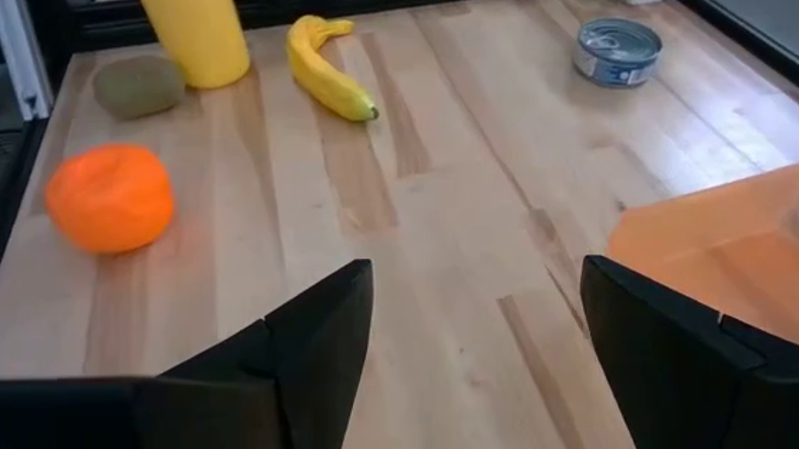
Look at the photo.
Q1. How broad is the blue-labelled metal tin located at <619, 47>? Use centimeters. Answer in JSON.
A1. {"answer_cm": 7.7}

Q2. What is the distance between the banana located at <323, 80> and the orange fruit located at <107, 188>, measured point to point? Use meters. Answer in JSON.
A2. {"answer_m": 0.197}

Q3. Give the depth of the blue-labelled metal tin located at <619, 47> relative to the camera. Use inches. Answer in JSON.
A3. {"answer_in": 18.6}

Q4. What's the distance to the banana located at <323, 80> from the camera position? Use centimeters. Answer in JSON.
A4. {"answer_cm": 42.7}

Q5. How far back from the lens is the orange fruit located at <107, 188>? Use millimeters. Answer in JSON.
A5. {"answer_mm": 294}

